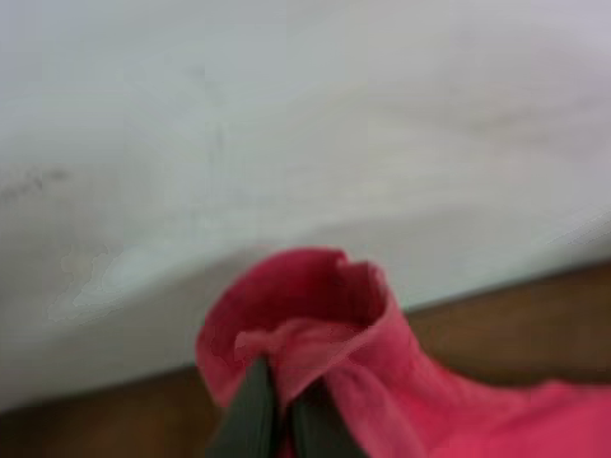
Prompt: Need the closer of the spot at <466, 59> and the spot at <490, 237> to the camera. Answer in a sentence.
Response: Between the spot at <466, 59> and the spot at <490, 237>, the one more in the foreground is the spot at <466, 59>.

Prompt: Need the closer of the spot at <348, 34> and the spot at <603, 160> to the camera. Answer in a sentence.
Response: Between the spot at <348, 34> and the spot at <603, 160>, the one more in the foreground is the spot at <348, 34>.

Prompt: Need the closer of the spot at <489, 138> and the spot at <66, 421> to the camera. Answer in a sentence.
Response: Between the spot at <489, 138> and the spot at <66, 421>, the one more in the foreground is the spot at <489, 138>.

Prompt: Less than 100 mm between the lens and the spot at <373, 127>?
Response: nope

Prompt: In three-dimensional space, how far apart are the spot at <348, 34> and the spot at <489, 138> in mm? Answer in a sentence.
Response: The Euclidean distance from the spot at <348, 34> to the spot at <489, 138> measures 83 mm.

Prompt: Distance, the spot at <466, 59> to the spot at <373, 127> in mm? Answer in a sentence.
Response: The distance from the spot at <466, 59> to the spot at <373, 127> is 39 mm.

